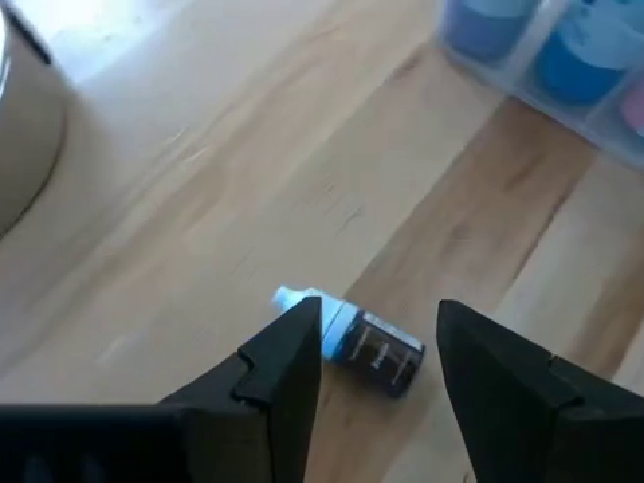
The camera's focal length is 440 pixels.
Query: Tell me which of point (352, 401) and point (102, 73) is more distant from the lens.
Result: point (102, 73)
Query: Tell me which of the loose food coloring bottle located at (358, 344) and point (396, 258) is more distant from the lens.
Result: point (396, 258)
Query: How far is point (352, 401) from the loose food coloring bottle located at (358, 344)?
Result: 0.021 m
Query: Point (102, 314) is how far from point (102, 73)?
Result: 0.100 m
Query: Based on this photo, what's the distance between point (142, 387) and point (396, 258)?
Result: 0.093 m
